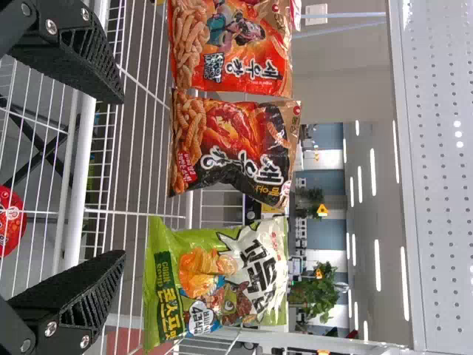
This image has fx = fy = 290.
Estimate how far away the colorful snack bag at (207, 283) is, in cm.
42.5
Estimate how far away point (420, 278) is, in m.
0.41
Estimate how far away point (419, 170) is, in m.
0.43
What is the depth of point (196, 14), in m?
0.45
